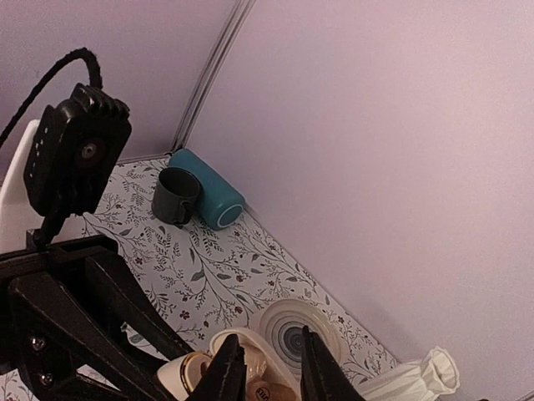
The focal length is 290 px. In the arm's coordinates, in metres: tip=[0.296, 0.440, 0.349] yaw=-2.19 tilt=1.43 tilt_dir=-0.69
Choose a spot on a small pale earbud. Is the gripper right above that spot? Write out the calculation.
Small pale earbud: pixel (265, 386)
Going straight down, the gripper lands at: (262, 352)
Error right in the image ≈ 0.004 m
Error up in the image ≈ -0.012 m
Image right, in the arm's axes = (cos(yaw), sin(yaw)) = (cos(-2.19), sin(-2.19)) = (-0.580, -0.814)
Image up, in the arm's axes = (-sin(yaw), cos(yaw)) = (0.814, -0.580)
Move = error right × image right + error up × image up = 0.004 × (-0.580, -0.814) + (-0.012) × (0.814, -0.580) = (-0.012, 0.004) m
Goal = tip + move = (0.296, 0.440) + (-0.012, 0.004) = (0.284, 0.444) m
Length of the move = √((-0.012)² + 0.004²) = 0.013 m
Lined up (within 0.02 m)? 0.013 < 0.02, so yes
